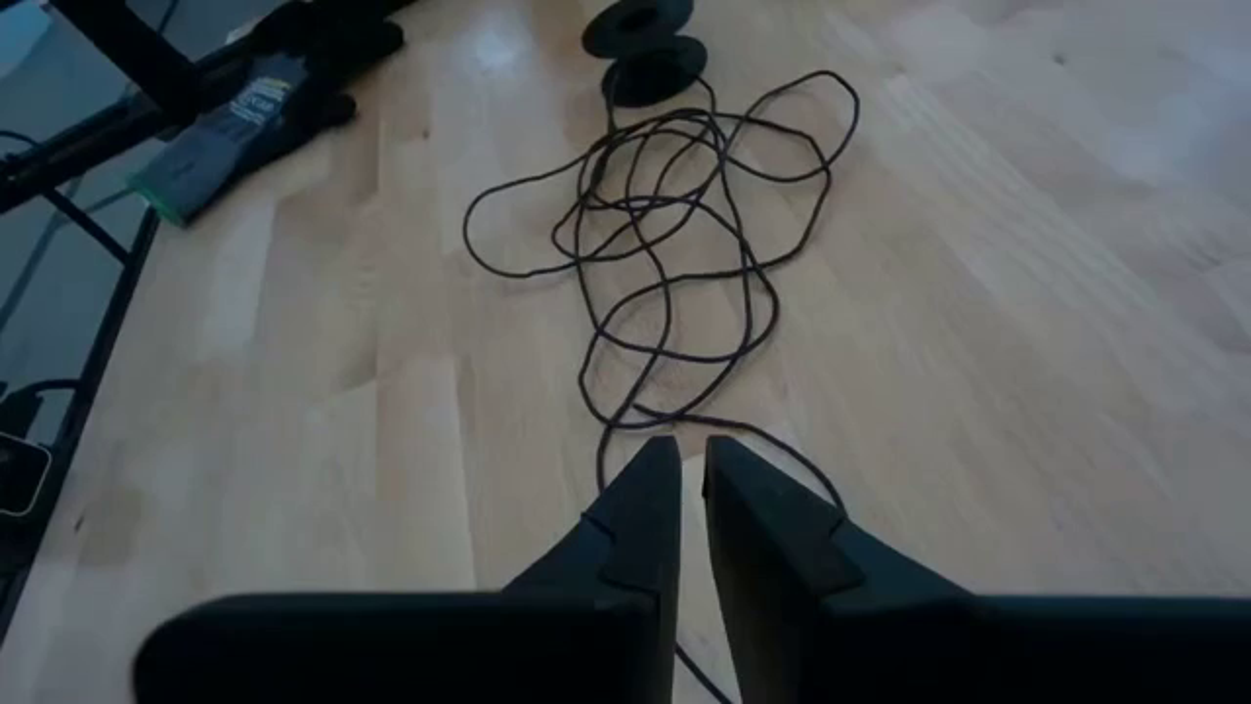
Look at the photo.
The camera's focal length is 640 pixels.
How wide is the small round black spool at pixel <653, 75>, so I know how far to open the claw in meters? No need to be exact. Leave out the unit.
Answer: 0.03
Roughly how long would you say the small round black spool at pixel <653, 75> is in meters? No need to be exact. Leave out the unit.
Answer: 0.07
